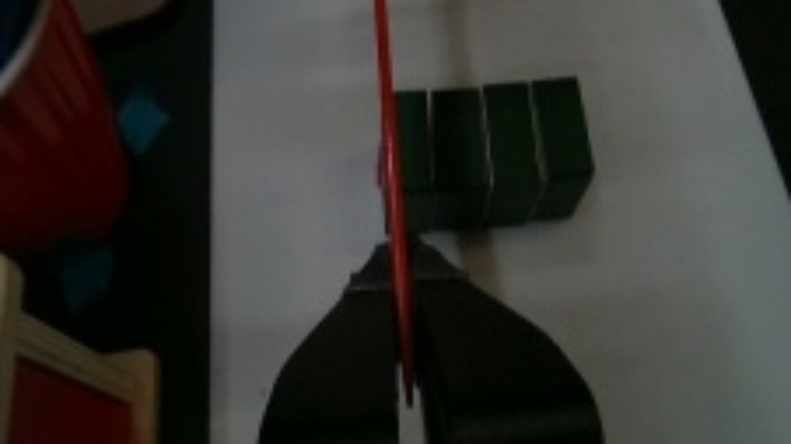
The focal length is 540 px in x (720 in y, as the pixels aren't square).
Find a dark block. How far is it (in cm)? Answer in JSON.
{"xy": [561, 124], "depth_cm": 20.3}
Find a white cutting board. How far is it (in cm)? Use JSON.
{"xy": [684, 291], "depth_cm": 21.7}
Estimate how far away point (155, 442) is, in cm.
20.5
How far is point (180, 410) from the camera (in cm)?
21.2
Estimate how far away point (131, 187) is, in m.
0.246
